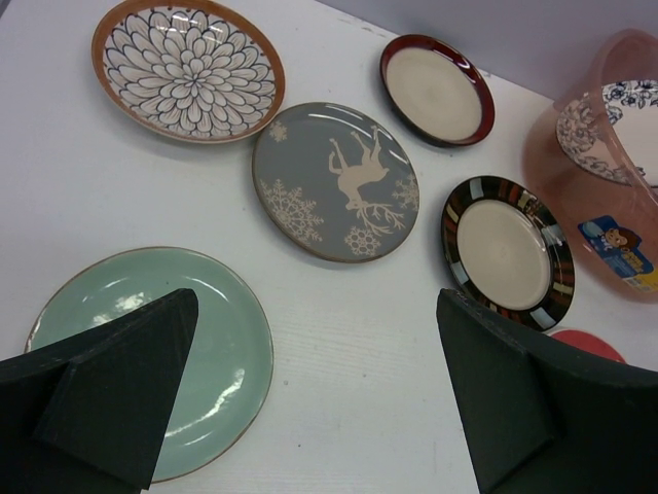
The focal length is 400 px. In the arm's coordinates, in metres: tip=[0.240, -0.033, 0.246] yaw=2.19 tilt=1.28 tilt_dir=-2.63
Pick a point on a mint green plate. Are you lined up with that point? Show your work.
Mint green plate: pixel (221, 350)
Going straight down, the gripper lands at: (231, 363)
Error right in the picture ≈ -0.010 m
Error up in the picture ≈ 0.011 m
Picture right, in the arm's axes = (cos(yaw), sin(yaw)) = (cos(2.19), sin(2.19)) = (-0.580, 0.814)
Picture up, in the arm's axes = (-sin(yaw), cos(yaw)) = (-0.814, -0.580)
Move = error right × picture right + error up × picture up = -0.010 × (-0.580, 0.814) + 0.011 × (-0.814, -0.580) = (-0.003, -0.015) m
Target = tip + move = (0.240, -0.033) + (-0.003, -0.015) = (0.237, -0.048) m
Length of the move = √((-0.003)² + (-0.015)²) = 0.015 m
Lined up (within 0.02 m)? 0.015 < 0.02, so yes
